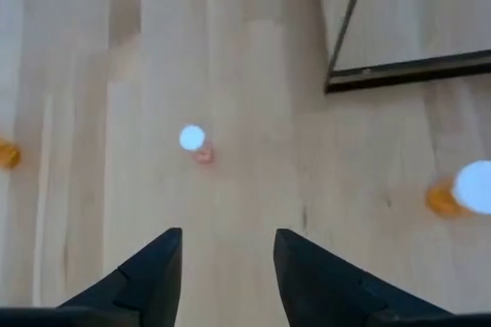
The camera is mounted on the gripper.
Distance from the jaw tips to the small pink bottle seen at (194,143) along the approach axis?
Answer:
24.0 cm
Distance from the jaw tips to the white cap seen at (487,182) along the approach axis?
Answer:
16.8 cm
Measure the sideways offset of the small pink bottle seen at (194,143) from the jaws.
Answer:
left: 1.6 cm
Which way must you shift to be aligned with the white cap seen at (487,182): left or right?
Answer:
right
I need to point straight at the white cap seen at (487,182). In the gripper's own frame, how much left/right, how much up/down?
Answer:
right: 23.1 cm, down: 3.4 cm
